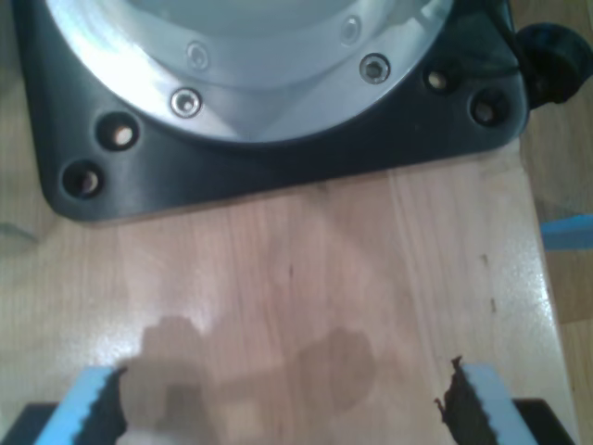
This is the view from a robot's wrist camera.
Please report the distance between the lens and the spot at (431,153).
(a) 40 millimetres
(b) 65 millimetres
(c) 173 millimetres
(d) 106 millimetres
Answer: c
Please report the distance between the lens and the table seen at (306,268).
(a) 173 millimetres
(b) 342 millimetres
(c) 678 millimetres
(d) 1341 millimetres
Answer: a
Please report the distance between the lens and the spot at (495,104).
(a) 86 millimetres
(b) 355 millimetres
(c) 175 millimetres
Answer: c
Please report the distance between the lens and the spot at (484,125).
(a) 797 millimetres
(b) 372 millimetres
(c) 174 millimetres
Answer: c
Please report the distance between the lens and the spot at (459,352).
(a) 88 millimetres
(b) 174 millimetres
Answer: b
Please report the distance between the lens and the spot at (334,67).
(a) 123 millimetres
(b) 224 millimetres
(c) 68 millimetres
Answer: a
